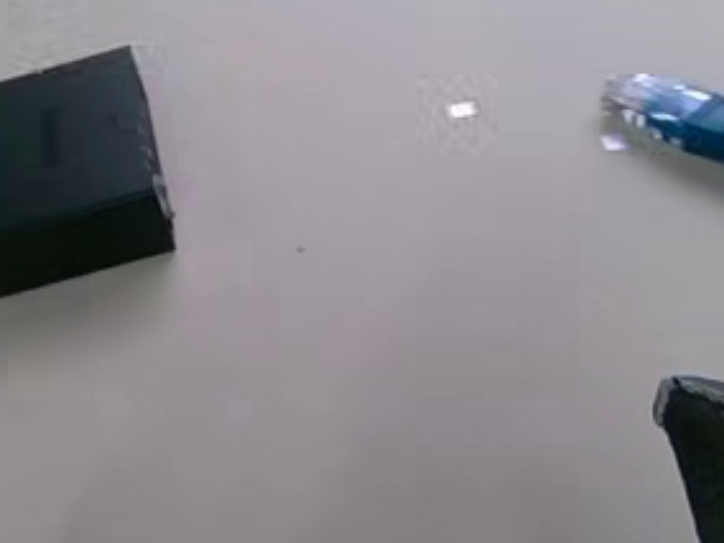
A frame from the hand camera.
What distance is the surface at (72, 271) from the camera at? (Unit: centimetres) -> 20.7 centimeters.
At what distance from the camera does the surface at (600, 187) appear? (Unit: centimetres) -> 20.6 centimeters.
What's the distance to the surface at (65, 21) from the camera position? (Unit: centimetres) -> 27.7 centimeters.
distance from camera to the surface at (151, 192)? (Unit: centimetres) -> 19.7 centimeters.
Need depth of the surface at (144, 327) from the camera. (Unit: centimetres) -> 19.8 centimeters.
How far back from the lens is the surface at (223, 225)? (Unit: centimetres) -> 21.5 centimeters.
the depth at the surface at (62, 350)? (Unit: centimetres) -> 19.7 centimeters.
